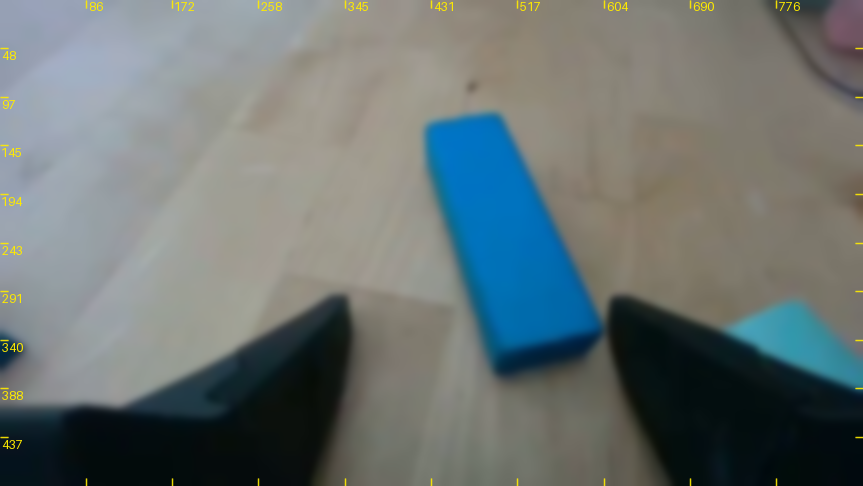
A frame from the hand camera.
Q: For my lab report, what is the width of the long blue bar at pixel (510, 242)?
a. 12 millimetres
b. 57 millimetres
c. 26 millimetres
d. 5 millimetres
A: c
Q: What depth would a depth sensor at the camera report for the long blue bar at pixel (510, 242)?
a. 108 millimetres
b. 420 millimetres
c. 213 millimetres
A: a
